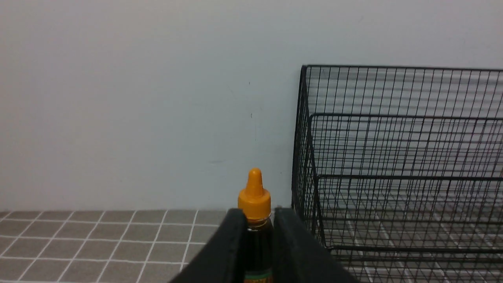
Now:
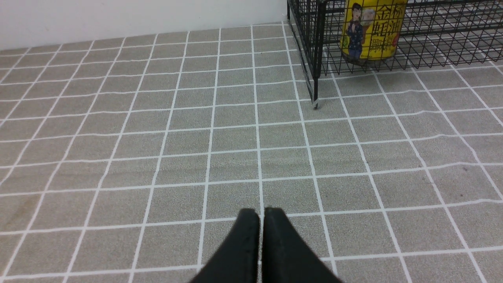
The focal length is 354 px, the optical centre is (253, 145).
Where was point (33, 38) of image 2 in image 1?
[45, 202]
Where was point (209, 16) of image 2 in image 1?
[217, 197]
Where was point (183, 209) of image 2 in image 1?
out of view
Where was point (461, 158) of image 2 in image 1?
out of view
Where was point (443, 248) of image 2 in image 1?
out of view
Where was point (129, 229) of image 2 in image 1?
out of view
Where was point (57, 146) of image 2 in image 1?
out of view
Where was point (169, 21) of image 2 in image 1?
[179, 198]
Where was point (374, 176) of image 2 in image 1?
out of view
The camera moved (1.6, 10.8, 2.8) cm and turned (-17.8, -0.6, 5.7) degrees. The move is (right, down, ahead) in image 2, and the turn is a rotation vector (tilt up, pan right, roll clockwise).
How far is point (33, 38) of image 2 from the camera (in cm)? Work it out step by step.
Match in image 1: (45, 202)
Lens distortion: small
Corrected for the turn = (45, 202) rotated by (17.8, 0.6, -5.7) degrees = (53, 111)
Disparity in y = 111 - 38 = 73 px
Pixels from centre = 111 - 145 = -34 px
Depth = (focal length × move down - pixels from centre × move ahead) / disparity = (354 × 10.8 - (-34) × 2.8) / 73 = (3823.2 - (-95.2)) / 73 = 3918.4 / 73 = 53.7 cm
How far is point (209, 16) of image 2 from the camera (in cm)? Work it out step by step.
Match in image 1: (217, 197)
Lens distortion: small
Corrected for the turn = (217, 197) rotated by (17.8, 0.6, -5.7) degrees = (221, 89)
Disparity in y = 89 - 16 = 73 px
Pixels from centre = 89 - 145 = -56 px
Depth = (focal length × move down - pixels from centre × move ahead) / disparity = (354 × 10.8 - (-56) × 2.8) / 73 = (3823.2 - (-156.8)) / 73 = 3980 / 73 = 54.5 cm
